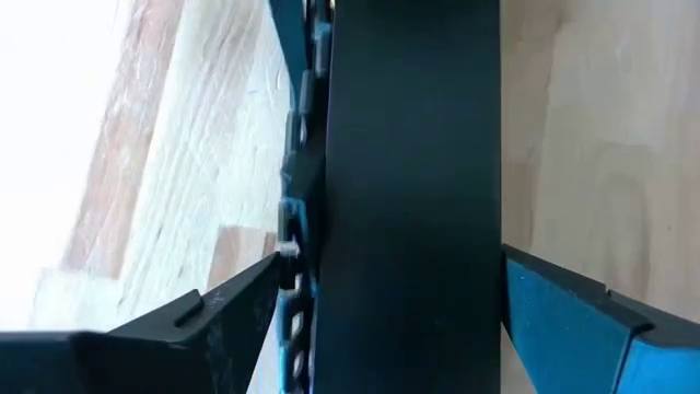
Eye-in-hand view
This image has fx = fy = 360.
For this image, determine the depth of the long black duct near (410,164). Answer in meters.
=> Approximately 0.101 meters
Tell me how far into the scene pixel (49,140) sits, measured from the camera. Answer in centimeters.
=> Approximately 17.6 centimeters
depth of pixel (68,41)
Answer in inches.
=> Approximately 7.2 inches
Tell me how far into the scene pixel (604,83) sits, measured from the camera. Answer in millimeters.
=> Approximately 146 millimeters
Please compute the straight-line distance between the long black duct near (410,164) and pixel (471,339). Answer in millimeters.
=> Approximately 51 millimeters
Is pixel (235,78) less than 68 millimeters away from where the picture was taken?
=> No
